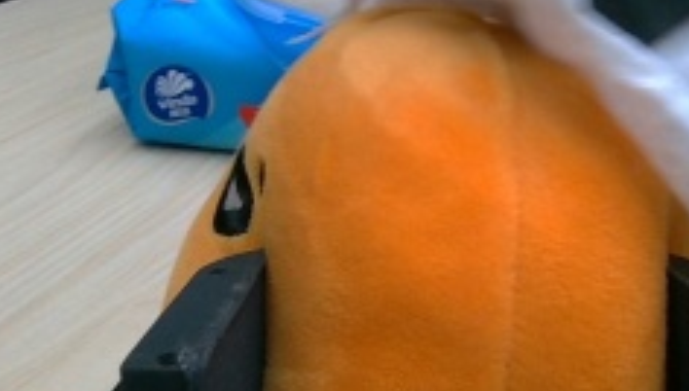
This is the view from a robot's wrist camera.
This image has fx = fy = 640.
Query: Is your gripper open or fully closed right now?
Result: Open, with its fingers apart.
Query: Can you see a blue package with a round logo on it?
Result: Yes, there is one.
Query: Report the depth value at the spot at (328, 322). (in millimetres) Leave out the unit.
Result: 80
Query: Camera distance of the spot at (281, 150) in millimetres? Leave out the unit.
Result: 90
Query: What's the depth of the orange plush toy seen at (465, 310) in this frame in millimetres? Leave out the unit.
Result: 76
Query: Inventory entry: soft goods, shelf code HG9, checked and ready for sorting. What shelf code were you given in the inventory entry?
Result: The shelf code is HG9.
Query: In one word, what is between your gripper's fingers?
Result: Toy
